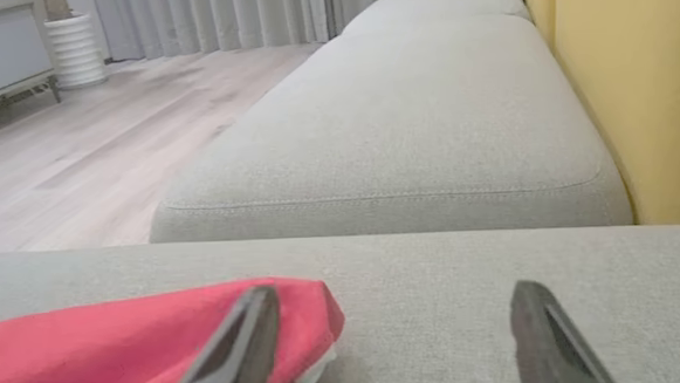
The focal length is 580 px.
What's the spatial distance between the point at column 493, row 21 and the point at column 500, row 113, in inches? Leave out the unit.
30.2
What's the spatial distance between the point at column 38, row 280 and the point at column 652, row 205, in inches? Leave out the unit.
22.8
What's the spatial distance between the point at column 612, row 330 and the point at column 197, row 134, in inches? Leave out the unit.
82.7
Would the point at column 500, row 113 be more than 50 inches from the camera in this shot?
no
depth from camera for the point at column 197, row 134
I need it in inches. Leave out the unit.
88.9
